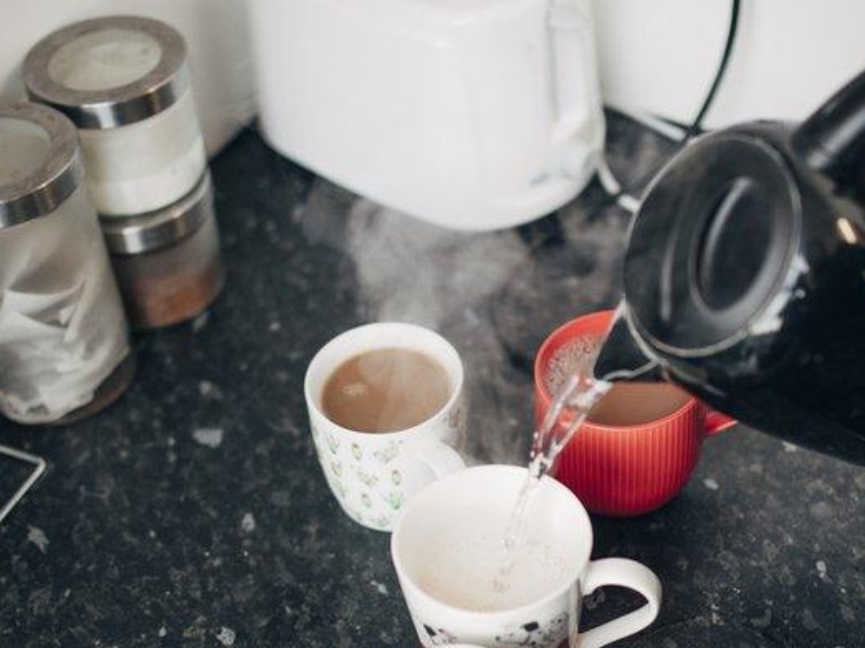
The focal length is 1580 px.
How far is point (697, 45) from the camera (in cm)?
108.2
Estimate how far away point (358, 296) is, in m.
1.006
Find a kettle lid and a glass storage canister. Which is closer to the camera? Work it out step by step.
Kettle lid: at (713, 243), depth ≈ 63.7 cm
Glass storage canister: at (22, 260), depth ≈ 83.5 cm
Compare the depths: 63.7 < 83.5
Answer: kettle lid
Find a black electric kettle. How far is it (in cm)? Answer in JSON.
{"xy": [857, 280], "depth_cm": 62.8}
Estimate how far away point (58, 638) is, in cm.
81.3
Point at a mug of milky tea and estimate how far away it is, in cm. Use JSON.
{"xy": [513, 579], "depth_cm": 80.1}
